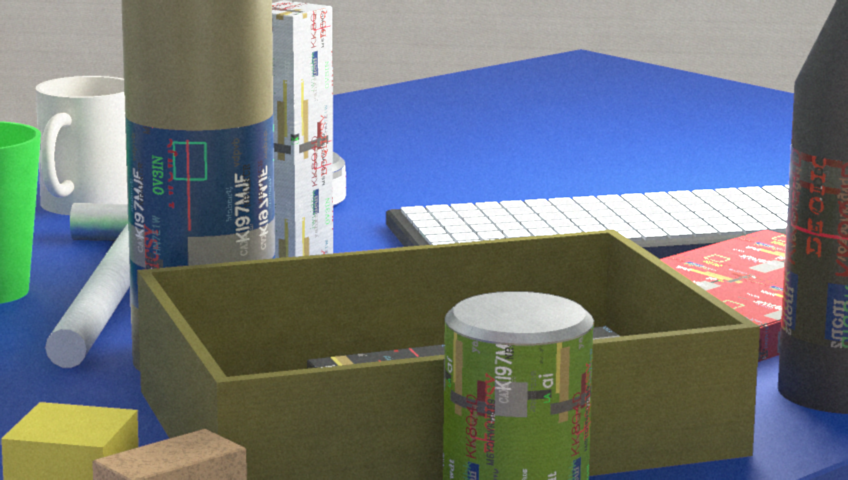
From where the camera sits, does the mug located at (81, 142) lie nearer than the spot at pixel (145, 207)? no
Farther one, the spot at pixel (259, 453) or the spot at pixel (604, 266)? The spot at pixel (604, 266) is further.
Guess how far the spot at pixel (267, 416) is from the lens. Its depth is about 1.12 metres.
I'd like the distance from the camera to the spot at pixel (201, 149). It's roughly 1.28 metres from the lens.
How far from the camera would you say the spot at pixel (83, 173) is? It's about 1.67 metres away.
Distance of the spot at pixel (231, 386) from the lens? 1.11 metres from the camera.
